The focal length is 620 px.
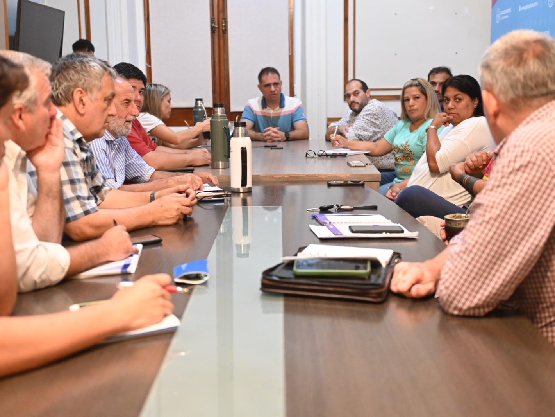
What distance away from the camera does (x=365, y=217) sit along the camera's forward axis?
6.50ft

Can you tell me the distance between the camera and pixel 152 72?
667cm

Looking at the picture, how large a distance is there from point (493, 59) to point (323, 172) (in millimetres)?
1762

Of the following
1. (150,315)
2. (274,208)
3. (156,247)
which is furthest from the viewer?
(274,208)

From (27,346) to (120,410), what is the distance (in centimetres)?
20

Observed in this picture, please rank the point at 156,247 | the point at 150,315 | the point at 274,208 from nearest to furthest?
the point at 150,315 → the point at 156,247 → the point at 274,208

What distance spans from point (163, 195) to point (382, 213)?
2.63ft

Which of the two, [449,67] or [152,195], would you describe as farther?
[449,67]

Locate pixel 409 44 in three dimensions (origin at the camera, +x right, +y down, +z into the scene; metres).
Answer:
(1.37, -1.70, 6.42)

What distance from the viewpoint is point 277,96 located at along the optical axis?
18.4ft

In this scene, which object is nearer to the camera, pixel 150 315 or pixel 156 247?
pixel 150 315

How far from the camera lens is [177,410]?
83cm

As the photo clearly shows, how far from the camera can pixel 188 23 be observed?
6.59m

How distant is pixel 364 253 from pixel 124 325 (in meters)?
0.64

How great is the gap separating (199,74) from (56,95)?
4739 millimetres

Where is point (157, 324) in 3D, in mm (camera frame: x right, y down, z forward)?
(-209, 202, 1076)

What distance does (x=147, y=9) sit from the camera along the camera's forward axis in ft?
21.4

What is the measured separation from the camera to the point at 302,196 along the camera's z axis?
2.49 m

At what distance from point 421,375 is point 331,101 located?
18.8ft

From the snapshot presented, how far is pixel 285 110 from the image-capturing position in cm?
562

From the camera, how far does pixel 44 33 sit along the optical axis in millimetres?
4743

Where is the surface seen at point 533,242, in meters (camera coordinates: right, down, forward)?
(0.46, 0.06, 1.11)

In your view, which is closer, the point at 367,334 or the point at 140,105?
the point at 367,334
